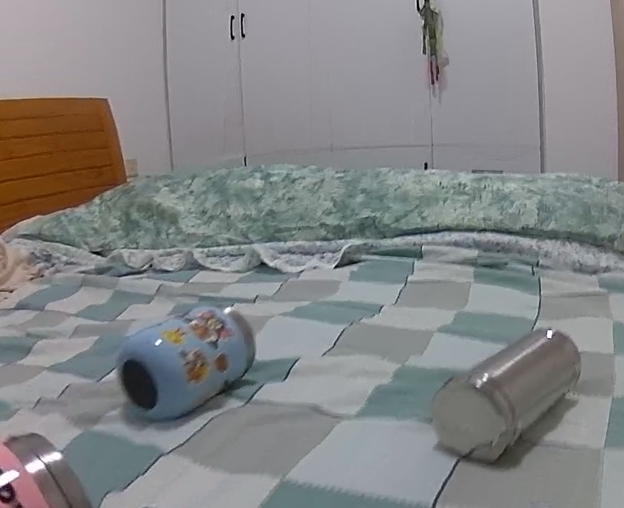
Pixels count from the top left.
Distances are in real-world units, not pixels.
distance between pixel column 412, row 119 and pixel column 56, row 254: 1.49 metres
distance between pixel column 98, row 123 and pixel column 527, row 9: 1.81 metres
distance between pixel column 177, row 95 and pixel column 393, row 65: 1.11 metres
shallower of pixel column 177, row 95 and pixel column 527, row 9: pixel column 527, row 9
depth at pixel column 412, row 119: 2.18 metres
